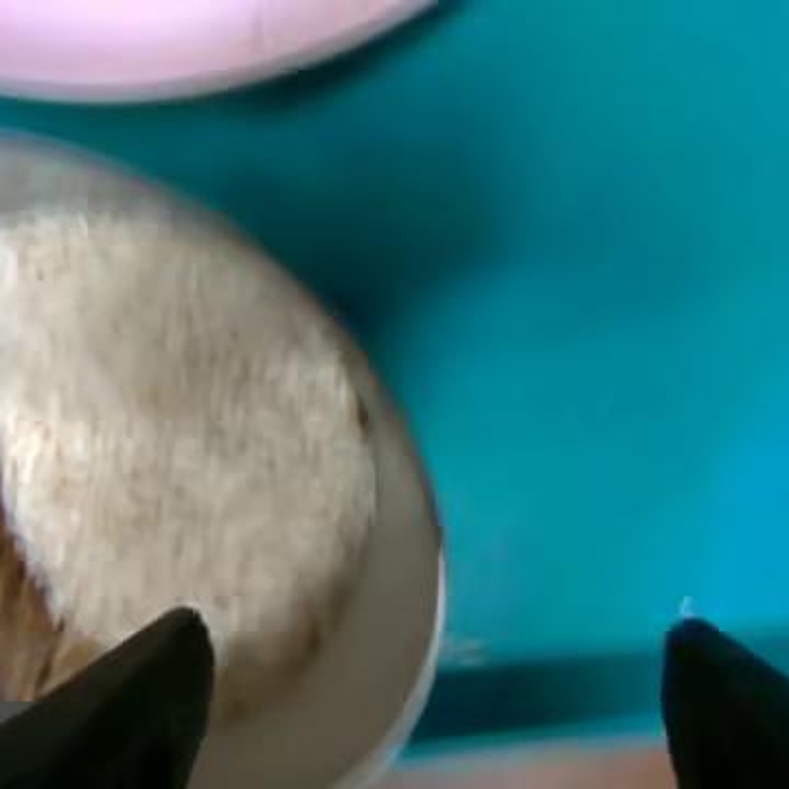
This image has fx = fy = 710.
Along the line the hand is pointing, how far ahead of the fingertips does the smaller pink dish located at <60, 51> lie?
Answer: 4.6 cm
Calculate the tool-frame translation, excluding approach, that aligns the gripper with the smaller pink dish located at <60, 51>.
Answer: 5.6 cm to the left, 7.2 cm up
